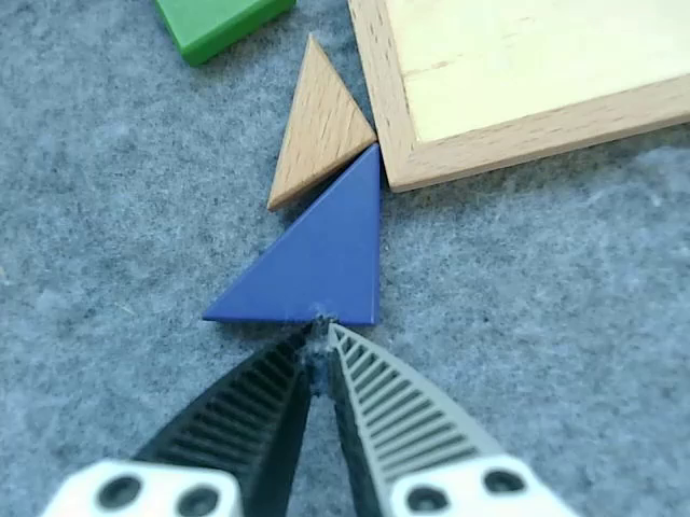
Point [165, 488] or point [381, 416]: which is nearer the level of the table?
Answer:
It's point [381, 416].
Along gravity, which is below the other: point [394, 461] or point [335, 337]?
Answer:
It's point [335, 337].
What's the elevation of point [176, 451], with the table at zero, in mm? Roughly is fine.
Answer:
It's 52 mm up.
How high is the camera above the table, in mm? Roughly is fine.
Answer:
It's 129 mm up.
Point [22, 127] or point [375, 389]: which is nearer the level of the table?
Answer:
It's point [22, 127].
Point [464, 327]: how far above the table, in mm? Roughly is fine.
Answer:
It's 0 mm up.
